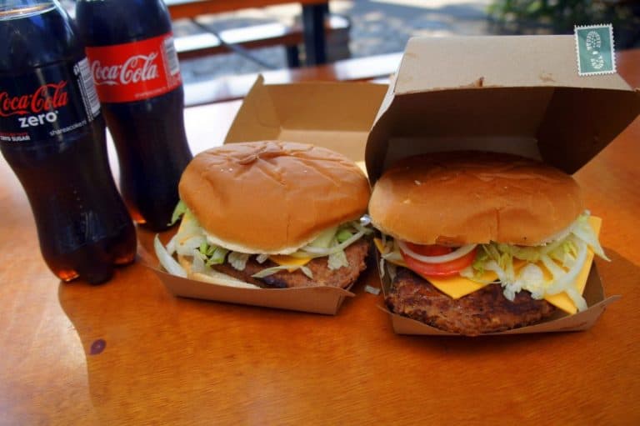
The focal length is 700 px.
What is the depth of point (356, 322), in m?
0.386
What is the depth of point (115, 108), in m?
0.422
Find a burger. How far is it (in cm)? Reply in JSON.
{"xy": [482, 241], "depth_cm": 35.6}
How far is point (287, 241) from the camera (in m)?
0.381
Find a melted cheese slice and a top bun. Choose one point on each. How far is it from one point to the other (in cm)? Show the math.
Melted cheese slice: at (489, 276), depth ≈ 37.1 cm
Top bun: at (474, 199), depth ≈ 36.3 cm
Gap across the image ≈ 4.1 cm
Depth gap = 37.1 - 36.3 = 0.8 cm
Distance = sqrt(gap across the image^2 + depth gap^2) = sqrt(4.1^2 + 0.8^2) = 4.2 cm
